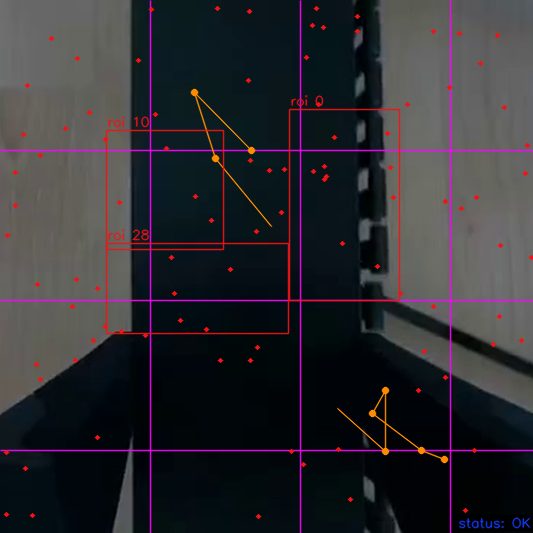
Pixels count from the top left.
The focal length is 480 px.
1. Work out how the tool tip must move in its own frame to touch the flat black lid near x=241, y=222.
0.2 cm left, 2.8 cm up and 0.7 cm forward.
